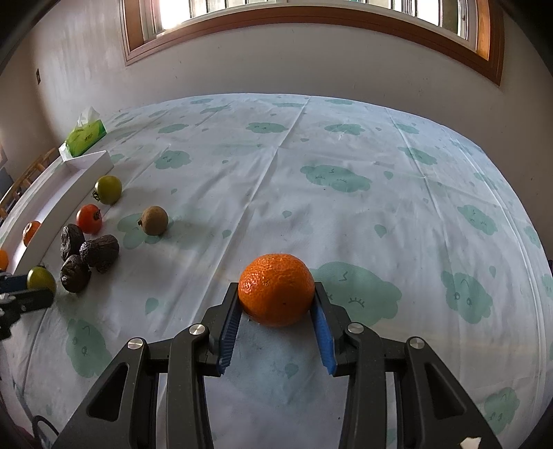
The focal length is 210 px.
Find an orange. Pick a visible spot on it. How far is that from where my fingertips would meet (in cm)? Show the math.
Where the fingertips would meet: at (277, 293), depth: about 12.9 cm
Orange: at (277, 284), depth: about 9.6 cm
Forward = object depth - fingertip depth = 9.6 - 12.9 = -3.3 cm
Right of the fingertips: about 0.0 cm
Down from the fingertips: about -1.4 cm
Straight-line distance = sqrt(forward^2 + right^2 + down^2) = sqrt((-3.3)^2 + 0.0^2 + (-1.4)^2) = 3.6 cm
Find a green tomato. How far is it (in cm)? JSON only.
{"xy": [108, 187], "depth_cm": 17.9}
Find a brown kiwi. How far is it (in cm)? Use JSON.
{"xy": [154, 220], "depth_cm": 14.8}
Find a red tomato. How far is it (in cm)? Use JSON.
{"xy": [93, 223], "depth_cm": 15.7}
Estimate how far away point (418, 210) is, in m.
0.170
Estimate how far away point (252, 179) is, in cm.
20.2
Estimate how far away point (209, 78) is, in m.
0.617
